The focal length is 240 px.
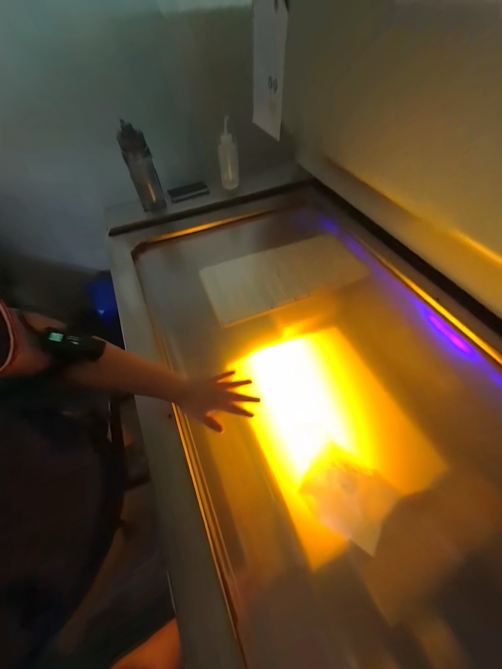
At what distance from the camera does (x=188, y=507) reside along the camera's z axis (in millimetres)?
598

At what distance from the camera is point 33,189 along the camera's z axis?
0.986m

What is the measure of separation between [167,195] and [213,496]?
1.017 m

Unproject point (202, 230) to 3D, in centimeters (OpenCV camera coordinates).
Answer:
(-17.4, -37.6, 85.3)

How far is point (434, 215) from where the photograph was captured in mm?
552

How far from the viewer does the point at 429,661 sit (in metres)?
0.512

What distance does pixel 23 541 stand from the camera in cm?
30.4

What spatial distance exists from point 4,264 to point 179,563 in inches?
65.25

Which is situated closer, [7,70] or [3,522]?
[3,522]

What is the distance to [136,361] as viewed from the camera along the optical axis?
422mm

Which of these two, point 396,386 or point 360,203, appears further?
point 360,203

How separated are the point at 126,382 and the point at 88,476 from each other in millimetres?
150

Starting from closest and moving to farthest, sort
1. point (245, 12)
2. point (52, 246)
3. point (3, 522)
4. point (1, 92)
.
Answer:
point (3, 522), point (1, 92), point (245, 12), point (52, 246)

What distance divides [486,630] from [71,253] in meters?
2.064

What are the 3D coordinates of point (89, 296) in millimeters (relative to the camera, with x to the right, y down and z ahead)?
(-1076, -254, 1577)

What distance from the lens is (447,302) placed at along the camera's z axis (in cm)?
72.1

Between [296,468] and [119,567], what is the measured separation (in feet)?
1.481

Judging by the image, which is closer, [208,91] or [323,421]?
[323,421]

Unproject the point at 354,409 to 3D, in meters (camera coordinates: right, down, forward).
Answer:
(0.301, 0.217, 0.686)

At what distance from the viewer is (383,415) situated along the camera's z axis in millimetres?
655

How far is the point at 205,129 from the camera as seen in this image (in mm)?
919

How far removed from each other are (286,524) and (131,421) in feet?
1.558

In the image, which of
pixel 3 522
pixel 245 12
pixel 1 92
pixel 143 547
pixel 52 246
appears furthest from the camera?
pixel 52 246
